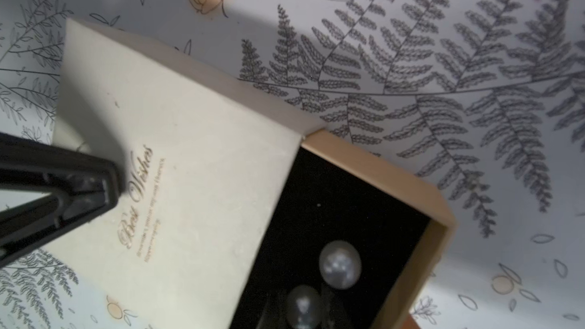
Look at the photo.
- the tiny shiny bead at (338,259) grip opening: 0.013 metres
- the tiny shiny bead at (338,259) camera distance: 0.084 metres
